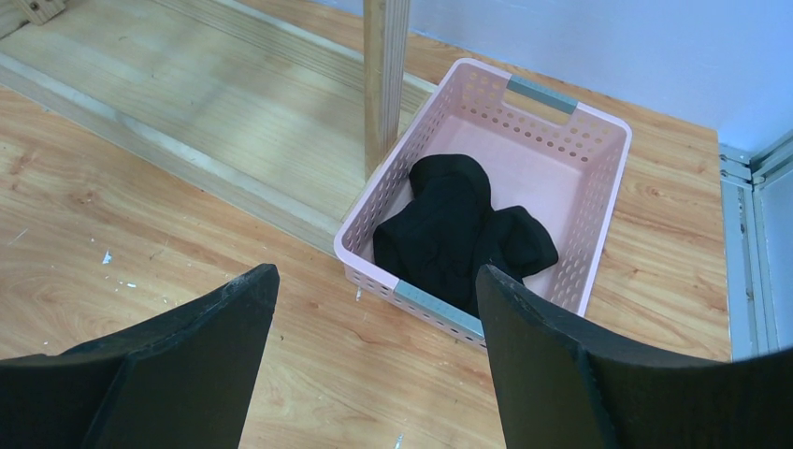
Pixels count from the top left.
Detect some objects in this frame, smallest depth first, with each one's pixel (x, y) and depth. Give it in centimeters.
1. wooden frame: [385, 21]; 26.9 cm
2. black cloth: [438, 244]; 37.8 cm
3. pink plastic basket: [568, 177]; 49.6 cm
4. wooden frame: [261, 113]; 50.0 cm

